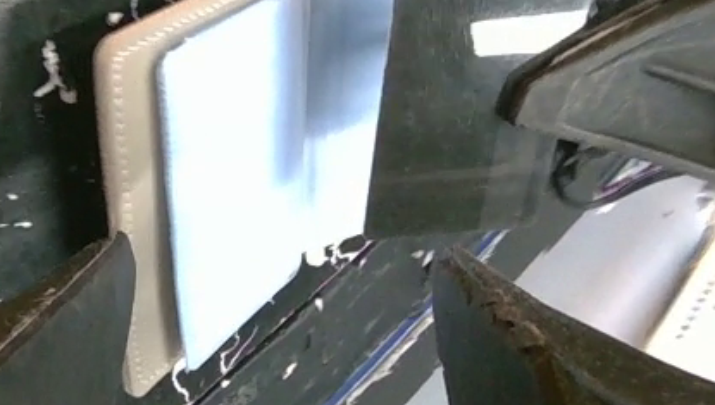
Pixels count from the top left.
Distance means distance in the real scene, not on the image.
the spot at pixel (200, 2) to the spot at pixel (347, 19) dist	0.056 m
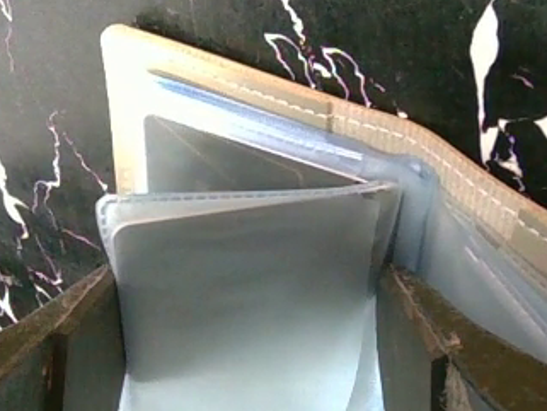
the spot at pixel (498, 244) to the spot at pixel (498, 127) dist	0.020 m
